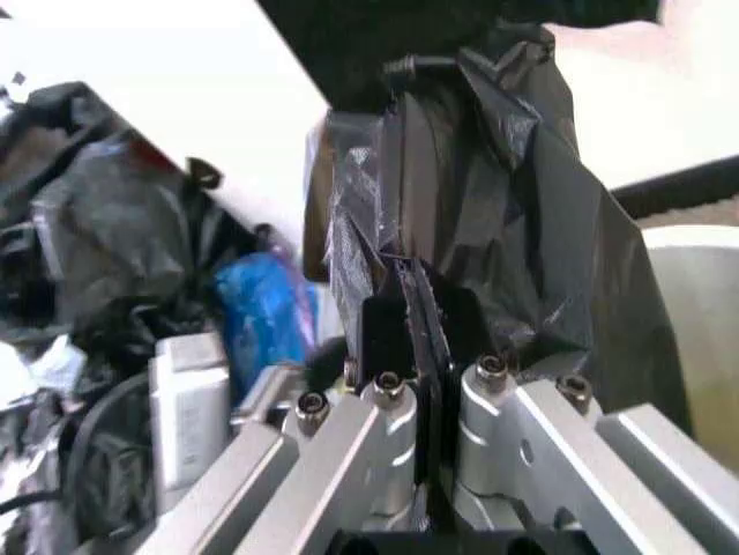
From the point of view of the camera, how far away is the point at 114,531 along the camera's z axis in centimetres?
56.2

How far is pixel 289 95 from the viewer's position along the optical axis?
50.3 centimetres

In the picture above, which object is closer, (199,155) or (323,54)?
(323,54)

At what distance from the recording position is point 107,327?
1.756 feet

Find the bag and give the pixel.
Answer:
(485,221)

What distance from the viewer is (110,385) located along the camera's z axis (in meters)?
0.56

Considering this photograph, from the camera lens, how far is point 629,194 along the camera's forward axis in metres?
0.49

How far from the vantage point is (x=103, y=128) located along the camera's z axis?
759 mm

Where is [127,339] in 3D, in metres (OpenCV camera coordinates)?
(-0.365, 0.067, 0.567)

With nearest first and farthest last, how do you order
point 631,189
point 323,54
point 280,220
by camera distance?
1. point 323,54
2. point 631,189
3. point 280,220

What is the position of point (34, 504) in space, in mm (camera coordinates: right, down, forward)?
(-566, 286, 632)

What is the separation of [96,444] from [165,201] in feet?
0.99

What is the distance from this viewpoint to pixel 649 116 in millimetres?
416

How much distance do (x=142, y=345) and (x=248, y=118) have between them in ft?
1.03

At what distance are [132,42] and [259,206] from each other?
10.77 inches

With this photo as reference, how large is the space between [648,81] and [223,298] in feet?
2.06

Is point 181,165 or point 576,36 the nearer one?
point 576,36

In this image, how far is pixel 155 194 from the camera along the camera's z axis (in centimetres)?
62.0
